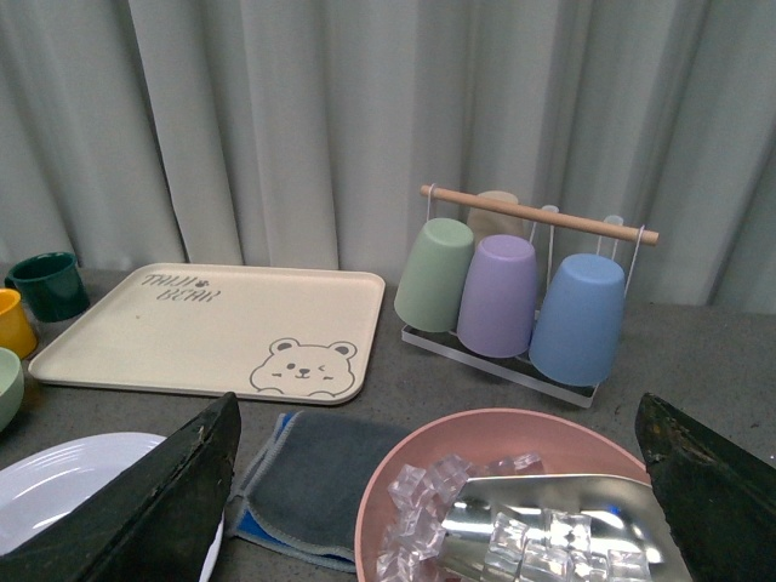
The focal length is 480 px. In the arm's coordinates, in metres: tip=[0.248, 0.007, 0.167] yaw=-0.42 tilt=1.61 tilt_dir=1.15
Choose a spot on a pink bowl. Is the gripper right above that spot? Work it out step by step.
Pink bowl: at (486, 435)
Where the gripper would land: below the image
Error right in the image ≈ 0.061 m
Error up in the image ≈ 0.193 m
Image right, in the arm's axes = (cos(yaw), sin(yaw)) = (cos(-0.42), sin(-0.42)) = (0.913, -0.408)
Image up, in the arm's axes = (-sin(yaw), cos(yaw)) = (0.408, 0.913)
Move = error right · image right + error up · image up = 0.061 · (0.913, -0.408) + 0.193 · (0.408, 0.913) = (0.134, 0.151) m
New position = tip + move = (0.248, 0.007) + (0.134, 0.151) = (0.382, 0.158) m
Length of the move = √(0.134² + 0.151²) = 0.202 m
Lined up (within 0.02 m)? 0.202 ≥ 0.02, so no
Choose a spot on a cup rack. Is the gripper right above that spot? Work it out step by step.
Cup rack: at (518, 370)
Where the gripper would land: below the image
Error right in the image ≈ 0.126 m
Error up in the image ≈ 0.348 m
Image right, in the arm's axes = (cos(yaw), sin(yaw)) = (cos(-0.42), sin(-0.42)) = (0.913, -0.408)
Image up, in the arm's axes = (-sin(yaw), cos(yaw)) = (0.408, 0.913)
Move = error right · image right + error up · image up = 0.126 · (0.913, -0.408) + 0.348 · (0.408, 0.913) = (0.257, 0.266) m
New position = tip + move = (0.248, 0.007) + (0.257, 0.266) = (0.505, 0.273) m
Length of the move = √(0.257² + 0.266²) = 0.370 m
Lined up (within 0.02 m)? 0.370 ≥ 0.02, so no
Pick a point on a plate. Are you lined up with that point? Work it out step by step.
Plate: at (44, 485)
Where the gripper would land: below the image
Error right in the image ≈ -0.300 m
Error up in the image ≈ 0.200 m
Image right, in the arm's axes = (cos(yaw), sin(yaw)) = (cos(-0.42), sin(-0.42)) = (0.913, -0.408)
Image up, in the arm's axes = (-sin(yaw), cos(yaw)) = (0.408, 0.913)
Move = error right · image right + error up · image up = -0.300 · (0.913, -0.408) + 0.200 · (0.408, 0.913) = (-0.192, 0.305) m
New position = tip + move = (0.248, 0.007) + (-0.192, 0.305) = (0.056, 0.312) m
Length of the move = √((-0.192)² + 0.305²) = 0.360 m
Lined up (within 0.02 m)? 0.360 ≥ 0.02, so no
